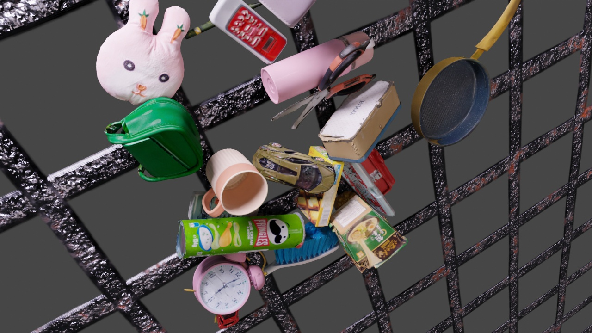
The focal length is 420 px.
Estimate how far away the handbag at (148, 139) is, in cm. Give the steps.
Endpoints: (143, 103), (188, 175)
True span ≈ 13.3 cm
Span in pixels = √((188 − 143)² + (175 − 103)²) = 85 px
Depth = focal length × true span ÷ span in pixels = 420 × 13.3 ÷ 85 = 65.7 cm
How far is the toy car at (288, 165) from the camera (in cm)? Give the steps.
Endpoints: (253, 155), (333, 184)
True span ≈ 15.7 cm
Span in pixels = √((333 − 253)² + (184 − 155)²) = 85 px
Depth = focal length × true span ÷ span in pixels = 420 × 15.7 ÷ 85 = 77.6 cm
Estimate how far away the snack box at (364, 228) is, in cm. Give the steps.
Endpoints: (340, 206), (387, 260)
True span ≈ 14.5 cm
Span in pixels = √((387 − 340)² + (260 − 206)²) = 72 px
Depth = focal length × true span ÷ span in pixels = 420 × 14.5 ÷ 72 = 84.6 cm
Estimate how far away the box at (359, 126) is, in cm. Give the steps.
Endpoints: (390, 81), (332, 159)
True span ≈ 18.0 cm
Span in pixels = √((390 − 332)² + (159 − 81)²) = 97 px
Depth = focal length × true span ÷ span in pixels = 420 × 18.0 ÷ 97 = 77.9 cm
